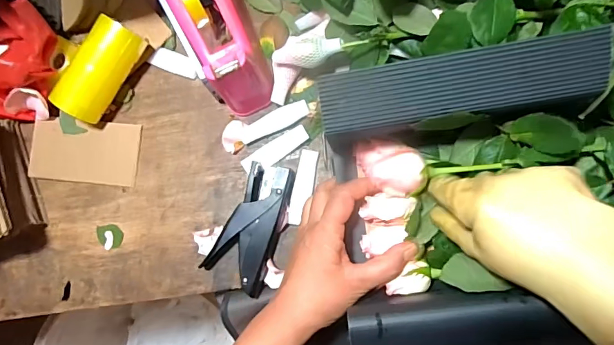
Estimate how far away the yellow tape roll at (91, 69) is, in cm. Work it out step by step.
Opposite edges: (125, 27), (70, 116)
Physical size ≈ 12.6 cm
Apparent size = √((125 − 70)² + (116 − 27)²) = 105 px
Focal length ≈ 430 px
Depth = focal length × physical size ÷ apparent size = 430 × 12.6 ÷ 105 = 51.6 cm
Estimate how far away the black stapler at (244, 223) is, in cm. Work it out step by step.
Opposite edges: (294, 172), (239, 277)
Physical size ≈ 13.9 cm
Apparent size = √((294 − 239)² + (277 − 172)²) = 119 px
Depth = focal length × physical size ÷ apparent size = 430 × 13.9 ÷ 119 = 50.2 cm
